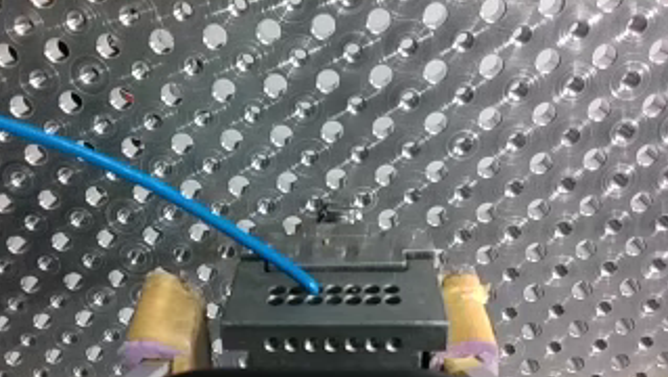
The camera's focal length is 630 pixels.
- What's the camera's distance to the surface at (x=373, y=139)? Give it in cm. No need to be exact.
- 24 centimetres
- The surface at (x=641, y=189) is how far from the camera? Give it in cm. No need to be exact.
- 25 centimetres
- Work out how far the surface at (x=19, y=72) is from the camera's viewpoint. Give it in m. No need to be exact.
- 0.23 metres
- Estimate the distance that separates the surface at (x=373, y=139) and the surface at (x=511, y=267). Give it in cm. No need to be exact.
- 8 centimetres
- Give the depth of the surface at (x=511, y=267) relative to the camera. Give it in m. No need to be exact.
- 0.27 metres
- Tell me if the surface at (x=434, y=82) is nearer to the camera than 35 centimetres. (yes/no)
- yes
